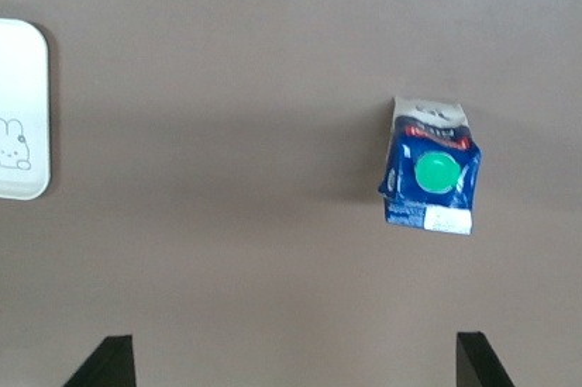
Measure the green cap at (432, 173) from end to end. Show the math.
Physical size ≈ 3.6 cm
Edges: (415, 173), (460, 173)
Size in pixels = 460 - 415 = 45 px
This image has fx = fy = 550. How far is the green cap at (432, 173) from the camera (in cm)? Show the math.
Distance from the camera = focal length * physical size / size in pixels = 550 * 3.6 / 45 = 44.0 cm
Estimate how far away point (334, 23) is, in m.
0.615
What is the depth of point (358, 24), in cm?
61.3
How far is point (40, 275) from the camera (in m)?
0.706
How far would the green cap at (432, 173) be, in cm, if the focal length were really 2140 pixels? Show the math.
Distance from the camera = focal length * physical size / size in pixels = 2140 * 3.6 / 45 = 171.2 cm
